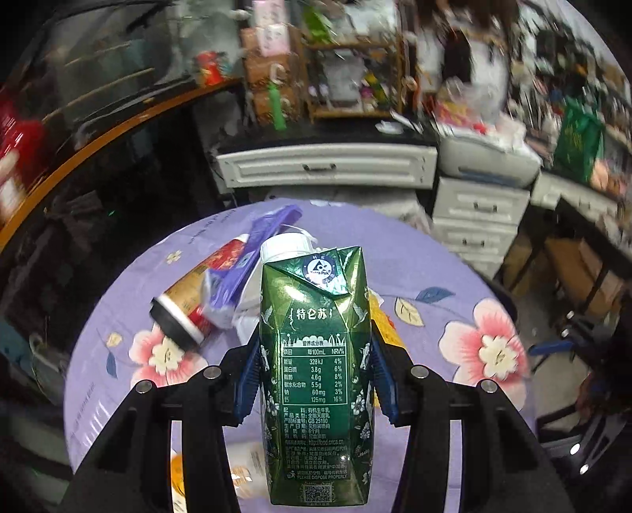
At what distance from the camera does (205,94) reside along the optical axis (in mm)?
676

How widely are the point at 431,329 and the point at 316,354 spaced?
0.24 meters

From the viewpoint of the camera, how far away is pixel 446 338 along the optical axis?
263mm

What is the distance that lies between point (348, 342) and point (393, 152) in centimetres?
75.7

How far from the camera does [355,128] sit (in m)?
0.74

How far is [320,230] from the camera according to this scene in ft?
1.39

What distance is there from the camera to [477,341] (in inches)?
9.89

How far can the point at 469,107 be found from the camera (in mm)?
557

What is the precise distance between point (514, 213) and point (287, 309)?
1.06m

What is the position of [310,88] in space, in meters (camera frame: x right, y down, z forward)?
(-0.027, -0.778, 0.862)

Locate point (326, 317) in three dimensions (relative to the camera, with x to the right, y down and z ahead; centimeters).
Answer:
(0.4, 1.9, 8.9)

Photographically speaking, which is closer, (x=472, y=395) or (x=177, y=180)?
(x=472, y=395)

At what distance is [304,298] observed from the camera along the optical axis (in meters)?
0.09

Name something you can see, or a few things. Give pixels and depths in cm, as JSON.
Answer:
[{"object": "round table", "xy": [442, 272], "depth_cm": 33.3}, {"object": "tipped paper cup", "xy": [186, 304], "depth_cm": 25.9}, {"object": "purple wrapper", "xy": [245, 261], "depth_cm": 22.1}, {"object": "green milk carton", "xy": [316, 367], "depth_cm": 8.3}]

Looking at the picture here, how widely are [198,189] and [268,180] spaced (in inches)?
29.12

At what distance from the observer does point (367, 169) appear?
75.7 cm

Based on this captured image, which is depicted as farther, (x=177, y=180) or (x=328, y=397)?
(x=177, y=180)

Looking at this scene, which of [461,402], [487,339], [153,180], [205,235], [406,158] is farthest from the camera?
[153,180]
